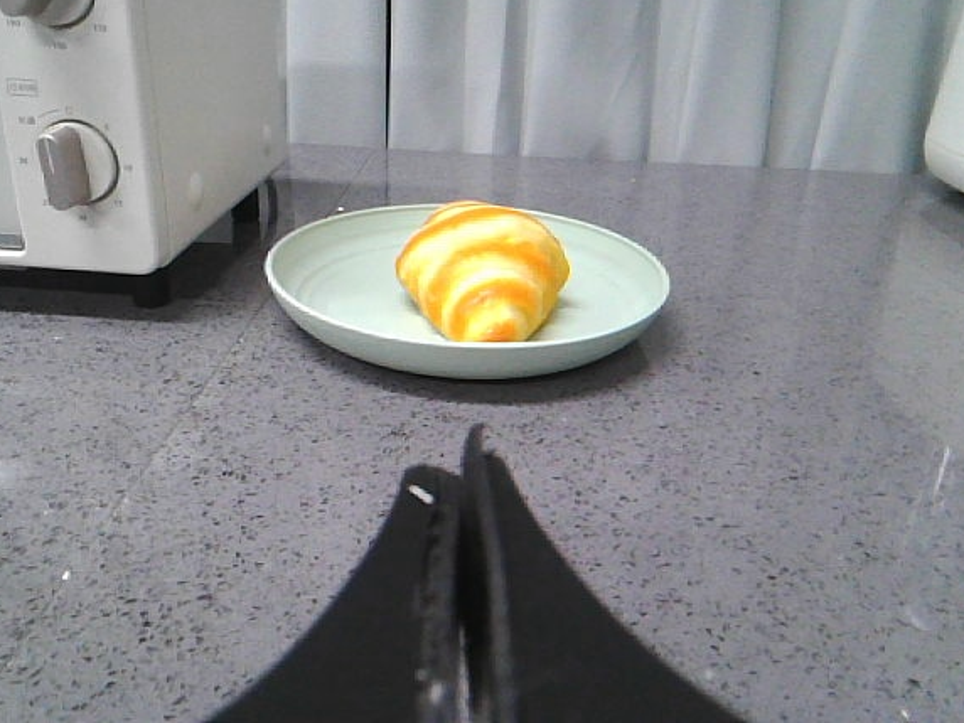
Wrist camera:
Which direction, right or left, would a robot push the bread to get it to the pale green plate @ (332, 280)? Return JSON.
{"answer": "left"}
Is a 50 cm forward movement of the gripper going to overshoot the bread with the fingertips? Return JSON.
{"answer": true}
